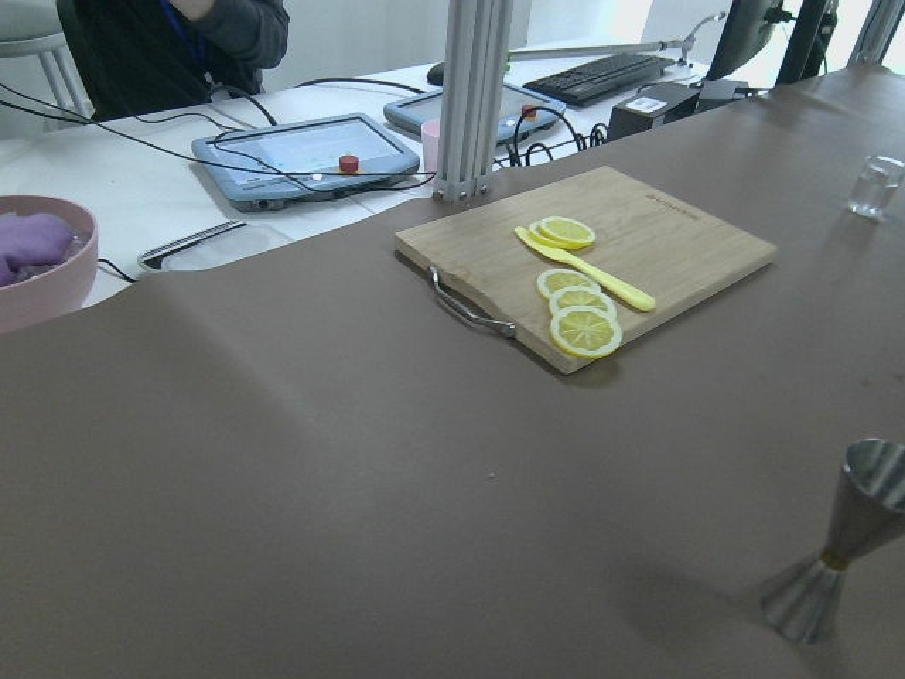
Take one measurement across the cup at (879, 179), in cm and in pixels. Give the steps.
Real size ≈ 7.7 cm
Edge pixels: (865, 216), (888, 158)
Size in pixels = √((888 - 865)² + (216 - 158)²) = 62 px
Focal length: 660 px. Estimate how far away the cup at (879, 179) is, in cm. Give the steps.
Distance = focal length · real size / size in pixels = 660 · 7.7 / 62 = 82.0 cm
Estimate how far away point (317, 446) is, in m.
0.444
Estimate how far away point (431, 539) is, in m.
0.392
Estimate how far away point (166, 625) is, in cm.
34.0
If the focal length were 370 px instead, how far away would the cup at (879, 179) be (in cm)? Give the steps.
Distance = focal length · real size / size in pixels = 370 · 7.7 / 62 = 46.0 cm
